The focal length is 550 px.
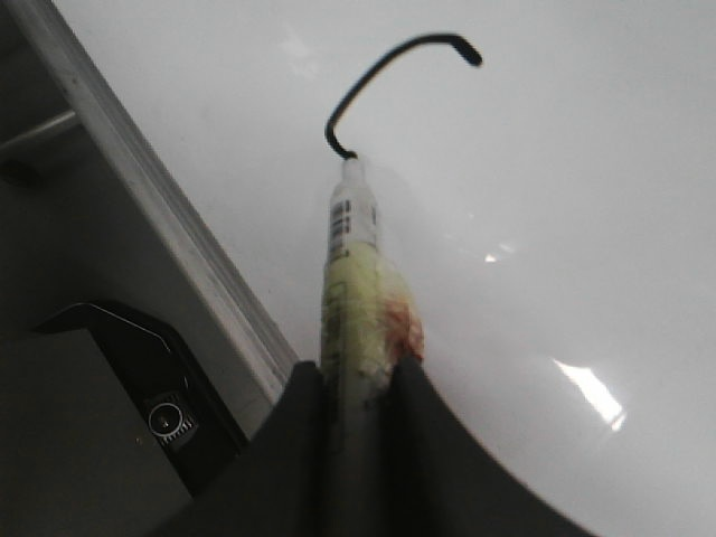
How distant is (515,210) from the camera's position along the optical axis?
18.8 cm

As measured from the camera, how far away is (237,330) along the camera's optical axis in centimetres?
20.9

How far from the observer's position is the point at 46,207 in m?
1.047

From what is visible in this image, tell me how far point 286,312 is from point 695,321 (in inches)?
5.47

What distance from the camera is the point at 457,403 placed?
18.6cm

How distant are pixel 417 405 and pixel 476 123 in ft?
0.415

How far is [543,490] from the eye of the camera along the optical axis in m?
0.177

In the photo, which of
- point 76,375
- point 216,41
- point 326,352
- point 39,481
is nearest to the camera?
point 326,352

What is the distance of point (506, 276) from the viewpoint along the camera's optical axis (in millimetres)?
185

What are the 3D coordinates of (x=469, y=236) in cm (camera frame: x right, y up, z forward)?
(3.7, 0.7, 18.8)

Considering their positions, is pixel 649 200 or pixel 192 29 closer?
pixel 649 200

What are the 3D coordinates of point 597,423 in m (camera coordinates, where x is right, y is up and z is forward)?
(0.074, -0.052, 0.173)

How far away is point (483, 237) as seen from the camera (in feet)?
0.616

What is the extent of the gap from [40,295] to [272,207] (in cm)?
97.9

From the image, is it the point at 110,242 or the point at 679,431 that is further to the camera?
the point at 110,242

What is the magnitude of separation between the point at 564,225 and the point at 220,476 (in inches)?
5.80

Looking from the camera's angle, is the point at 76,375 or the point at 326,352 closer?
the point at 326,352

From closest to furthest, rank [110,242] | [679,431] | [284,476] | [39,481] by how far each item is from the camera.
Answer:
[284,476] < [679,431] < [39,481] < [110,242]

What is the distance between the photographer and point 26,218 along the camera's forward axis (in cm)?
104.1

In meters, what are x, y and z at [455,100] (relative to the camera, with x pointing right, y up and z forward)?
(0.033, 0.056, 0.195)

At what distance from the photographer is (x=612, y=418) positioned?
173 millimetres

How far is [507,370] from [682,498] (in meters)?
0.061

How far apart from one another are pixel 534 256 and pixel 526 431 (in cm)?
5.7
